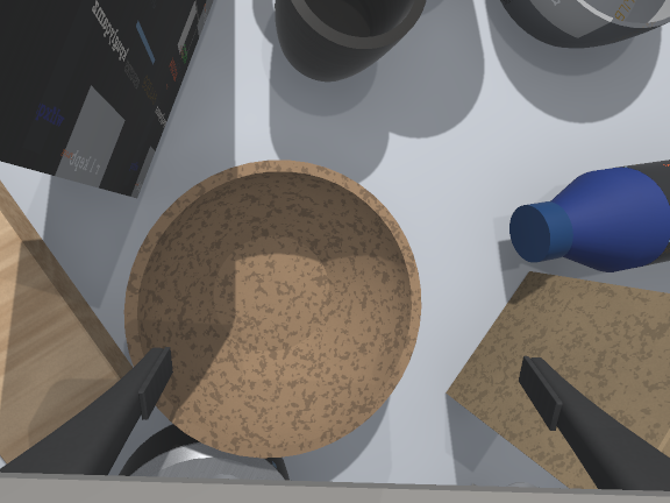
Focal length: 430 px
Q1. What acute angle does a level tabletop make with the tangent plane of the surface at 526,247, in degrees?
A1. 90

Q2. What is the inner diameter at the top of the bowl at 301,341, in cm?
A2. 11

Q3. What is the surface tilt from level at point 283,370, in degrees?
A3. 46

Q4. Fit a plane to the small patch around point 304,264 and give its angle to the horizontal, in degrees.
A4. 0

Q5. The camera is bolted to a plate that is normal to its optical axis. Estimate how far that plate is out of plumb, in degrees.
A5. 75

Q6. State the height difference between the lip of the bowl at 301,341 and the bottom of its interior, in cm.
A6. 4

